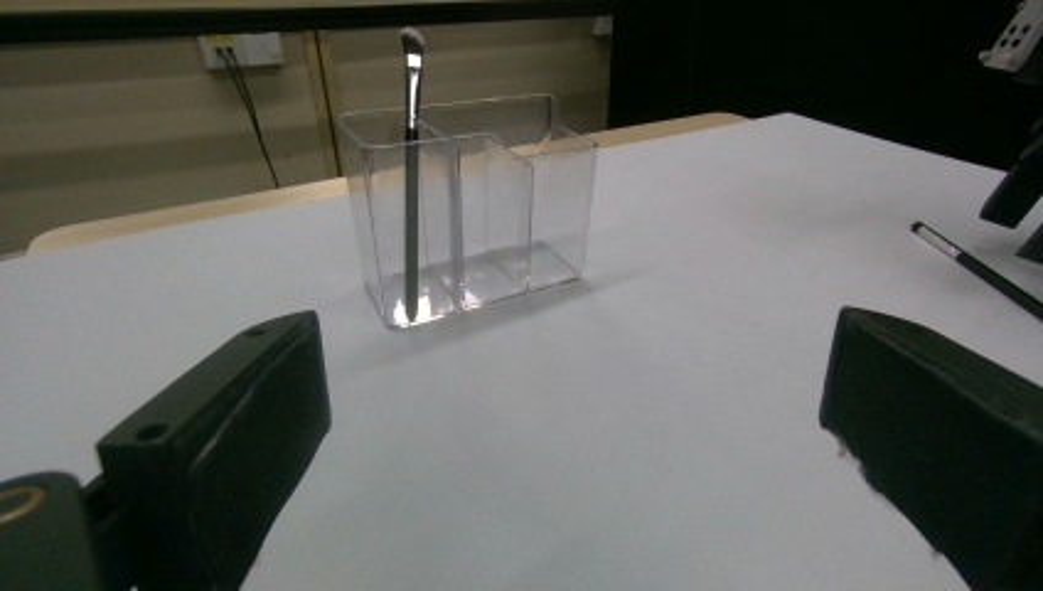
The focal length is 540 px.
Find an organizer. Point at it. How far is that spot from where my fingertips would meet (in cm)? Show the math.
Where the fingertips would meet: at (567, 331), depth ≈ 11.4 cm
Organizer: at (505, 166), depth ≈ 26.9 cm
Ahead = object depth − fingertip depth = 26.9 − 11.4 = 15.5 cm
Right of the fingertips ≈ -1.8 cm
Down from the fingertips ≈ -7.3 cm
Total distance = √(ahead² + right² + down²) = √(15.5² + (-1.8)² + (-7.3)²) = 17.2 cm
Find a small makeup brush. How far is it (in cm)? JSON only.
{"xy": [412, 35], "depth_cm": 28.2}
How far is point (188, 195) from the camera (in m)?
1.34
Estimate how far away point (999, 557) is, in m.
0.06
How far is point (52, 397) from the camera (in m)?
0.24
